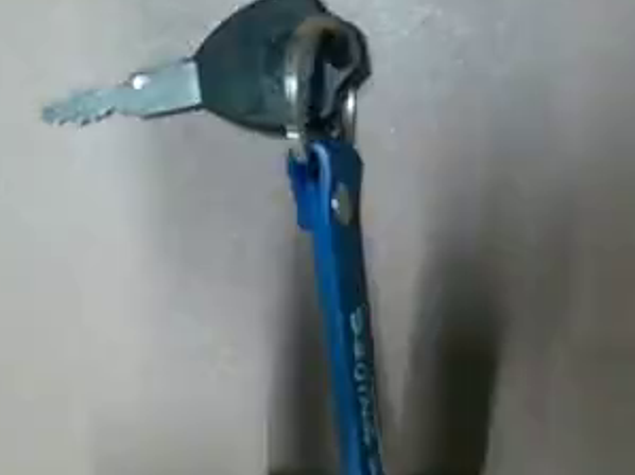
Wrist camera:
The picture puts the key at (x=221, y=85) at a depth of 6.4 inches.
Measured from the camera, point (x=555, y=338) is 6.7 inches away.
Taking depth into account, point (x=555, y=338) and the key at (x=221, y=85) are 3.4 inches apart.
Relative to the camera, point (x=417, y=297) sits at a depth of 6.8 inches.
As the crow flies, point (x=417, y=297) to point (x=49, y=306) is 3.1 inches.
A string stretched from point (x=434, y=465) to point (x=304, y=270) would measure 2.0 inches.
